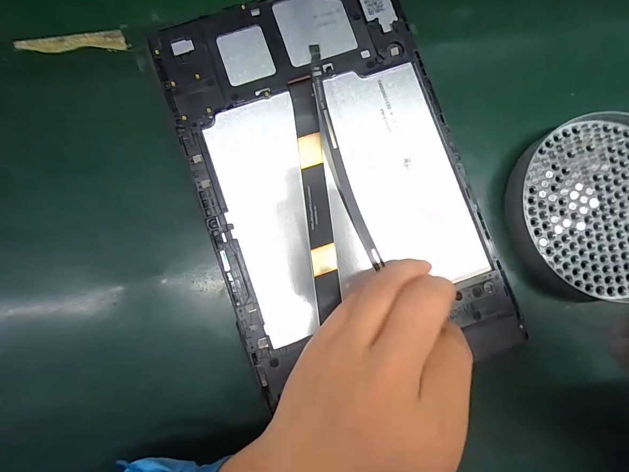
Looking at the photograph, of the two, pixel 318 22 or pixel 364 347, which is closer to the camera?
pixel 364 347

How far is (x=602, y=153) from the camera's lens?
0.215 m

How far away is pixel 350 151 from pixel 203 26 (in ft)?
0.369

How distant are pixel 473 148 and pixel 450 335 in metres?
0.139

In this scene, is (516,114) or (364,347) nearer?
(364,347)

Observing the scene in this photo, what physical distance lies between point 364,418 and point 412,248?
9.9 cm

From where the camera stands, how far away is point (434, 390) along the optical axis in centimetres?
12.8

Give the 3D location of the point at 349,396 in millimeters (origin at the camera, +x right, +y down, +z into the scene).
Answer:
(13, 60, 130)

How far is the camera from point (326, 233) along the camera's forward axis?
19.5cm

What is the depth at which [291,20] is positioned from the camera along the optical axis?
0.201 m

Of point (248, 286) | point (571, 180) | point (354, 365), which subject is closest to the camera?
point (354, 365)

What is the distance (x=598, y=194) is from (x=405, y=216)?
127mm

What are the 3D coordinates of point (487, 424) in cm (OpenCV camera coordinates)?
(11.8, 12.8, 23.4)

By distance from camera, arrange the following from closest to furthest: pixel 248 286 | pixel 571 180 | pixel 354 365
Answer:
pixel 354 365, pixel 248 286, pixel 571 180

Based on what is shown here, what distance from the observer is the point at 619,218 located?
8.33 inches

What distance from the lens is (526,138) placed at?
22.9cm

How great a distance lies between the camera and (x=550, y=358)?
0.227 m

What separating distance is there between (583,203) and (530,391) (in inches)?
5.01

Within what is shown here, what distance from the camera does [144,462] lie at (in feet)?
0.588

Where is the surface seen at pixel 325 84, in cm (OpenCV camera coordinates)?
(0.7, -8.8, 19.8)

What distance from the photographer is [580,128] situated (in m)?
0.216

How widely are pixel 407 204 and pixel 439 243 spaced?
0.028 metres

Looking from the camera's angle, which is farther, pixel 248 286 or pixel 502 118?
pixel 502 118
